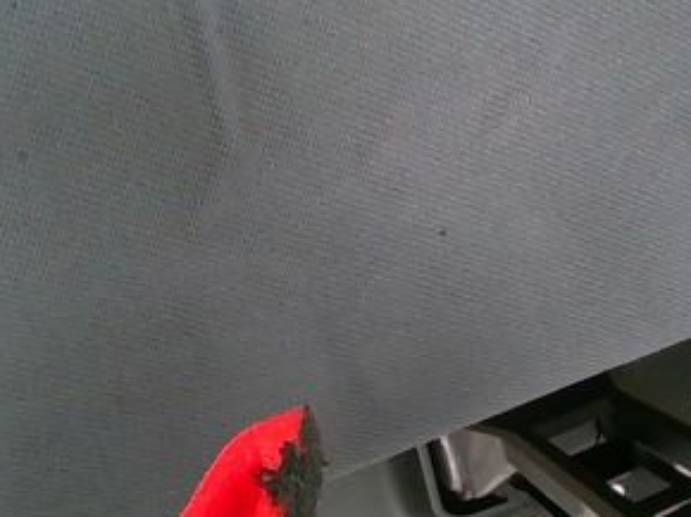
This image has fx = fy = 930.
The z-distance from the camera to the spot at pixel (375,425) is 7 in.
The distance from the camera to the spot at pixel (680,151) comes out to 7 in.
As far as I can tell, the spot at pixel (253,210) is 6 in from the camera.
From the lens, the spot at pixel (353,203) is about 6 in away.
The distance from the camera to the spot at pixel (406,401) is 7 in.
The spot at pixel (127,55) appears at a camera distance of 5 in.
